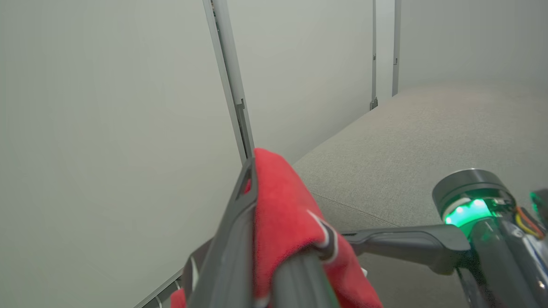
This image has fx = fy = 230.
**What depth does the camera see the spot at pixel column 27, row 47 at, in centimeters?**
About 36.4 centimeters from the camera.

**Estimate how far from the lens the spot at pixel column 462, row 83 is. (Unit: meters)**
Estimated at 0.935 meters.

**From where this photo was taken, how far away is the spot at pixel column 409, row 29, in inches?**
About 45.8 inches.

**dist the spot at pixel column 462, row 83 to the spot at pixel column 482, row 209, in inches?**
43.1 inches

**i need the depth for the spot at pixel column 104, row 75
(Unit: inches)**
About 18.1 inches from the camera.

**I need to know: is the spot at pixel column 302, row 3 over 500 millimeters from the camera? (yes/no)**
Yes.

